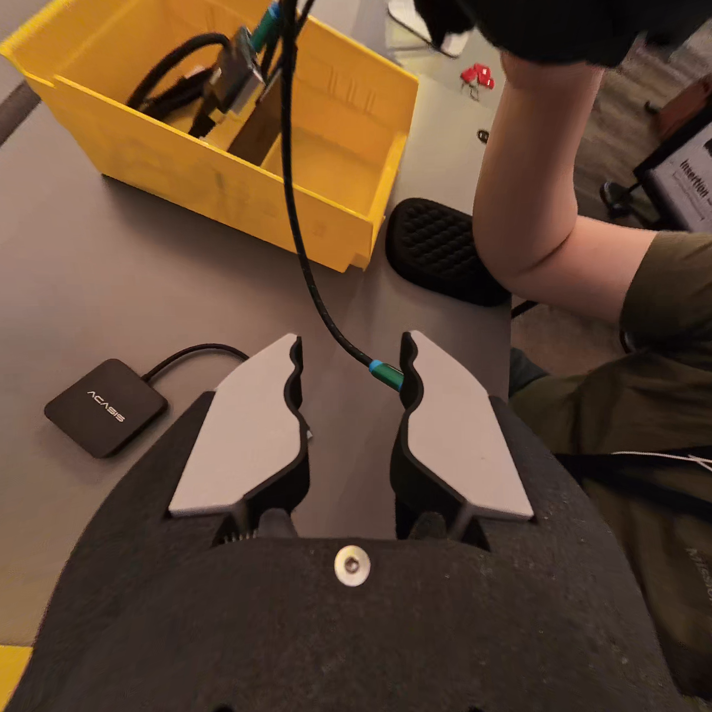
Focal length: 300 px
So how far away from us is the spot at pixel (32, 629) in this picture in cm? 20.0 cm
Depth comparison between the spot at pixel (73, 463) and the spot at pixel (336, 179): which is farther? the spot at pixel (336, 179)
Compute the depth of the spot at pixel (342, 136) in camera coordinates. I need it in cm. 38.9 cm
